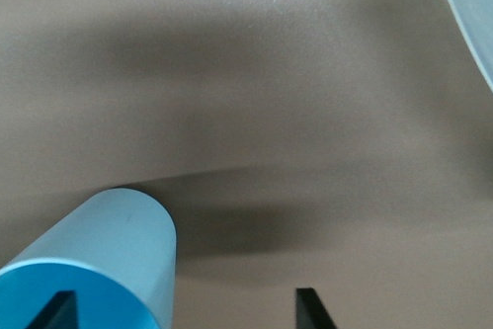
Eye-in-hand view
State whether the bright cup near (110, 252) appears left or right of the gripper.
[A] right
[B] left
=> B
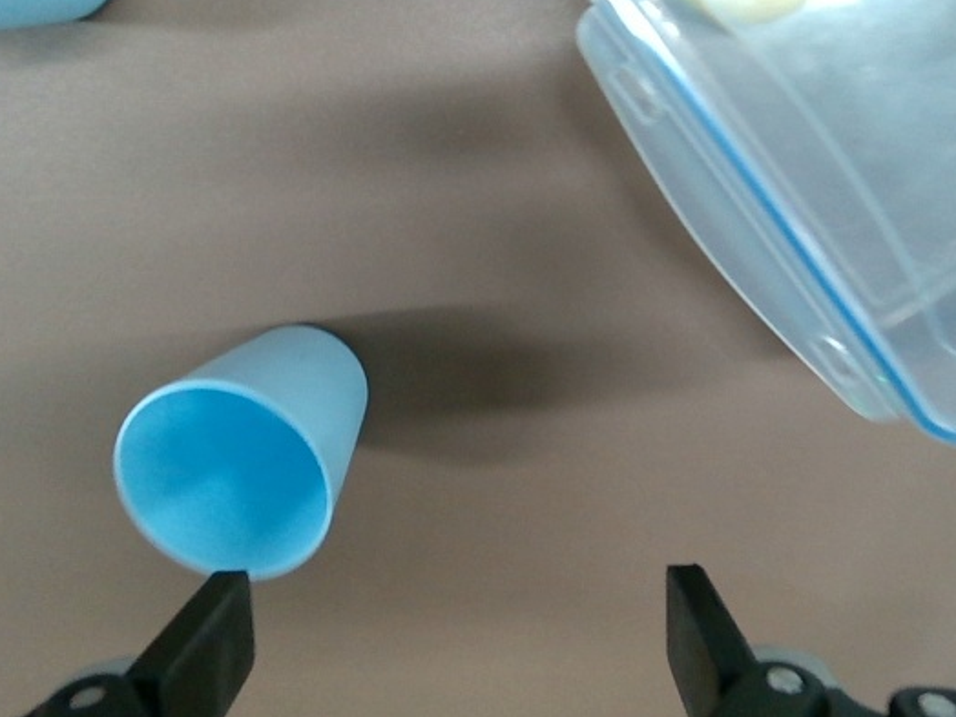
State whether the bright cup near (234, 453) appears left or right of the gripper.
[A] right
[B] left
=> B
